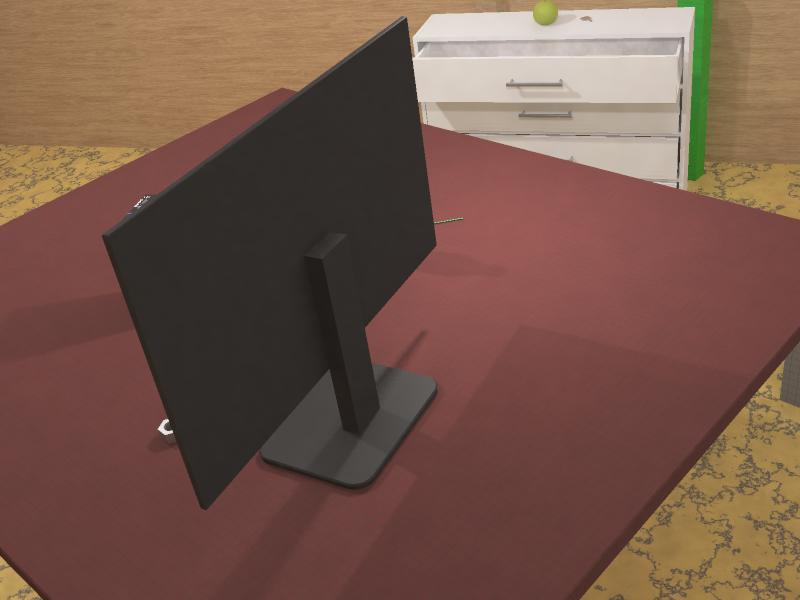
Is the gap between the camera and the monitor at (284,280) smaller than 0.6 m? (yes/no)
No.

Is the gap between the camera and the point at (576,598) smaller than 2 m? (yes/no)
Yes.

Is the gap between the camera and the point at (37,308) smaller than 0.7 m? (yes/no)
No.

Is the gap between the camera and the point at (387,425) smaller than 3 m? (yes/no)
Yes.

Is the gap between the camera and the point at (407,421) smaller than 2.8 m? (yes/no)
Yes.

